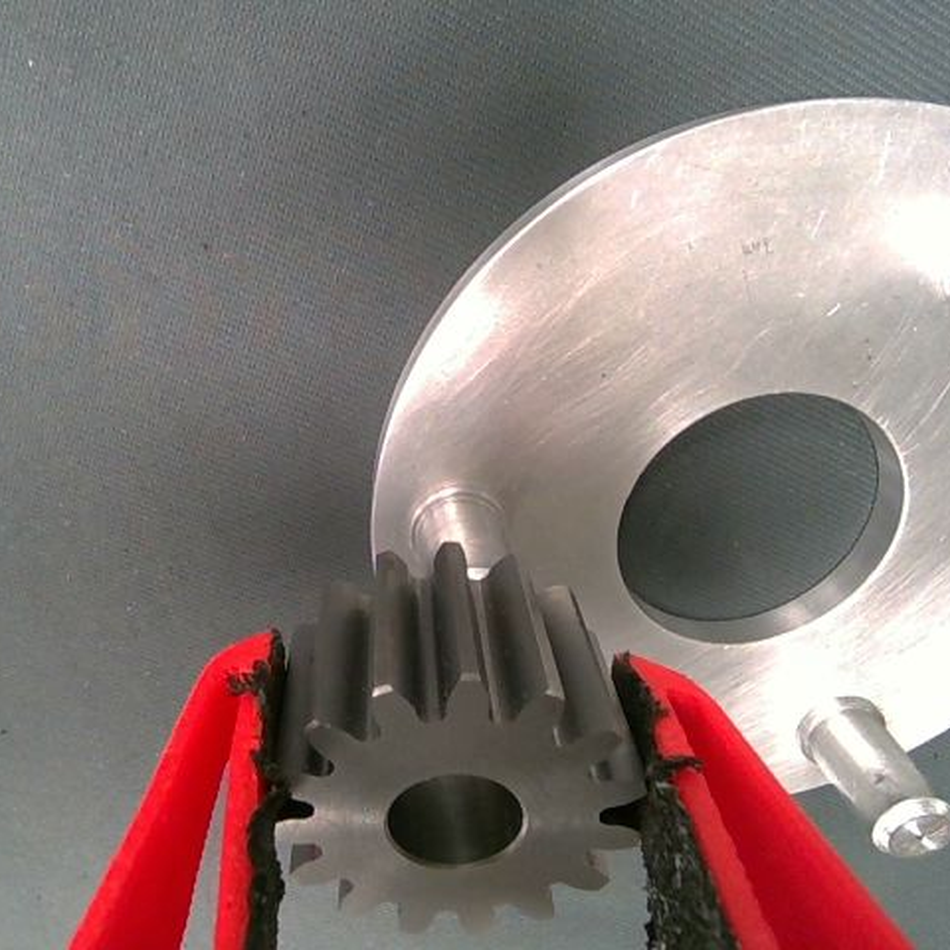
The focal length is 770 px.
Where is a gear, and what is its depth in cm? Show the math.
Location: (456, 753)
Edge pixels: (281, 742), (627, 732)
Apparent size = √((627 - 281)² + (742 - 732)²) = 346 px
Actual size ≈ 3.5 cm
Depth = focal length × actual size / apparent size = 770 × 3.5 / 346 = 7.8 cm
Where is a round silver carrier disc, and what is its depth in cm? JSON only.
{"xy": [790, 258], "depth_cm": 11.6}
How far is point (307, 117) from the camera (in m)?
0.112
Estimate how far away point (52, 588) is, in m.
0.144
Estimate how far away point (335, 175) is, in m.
0.115
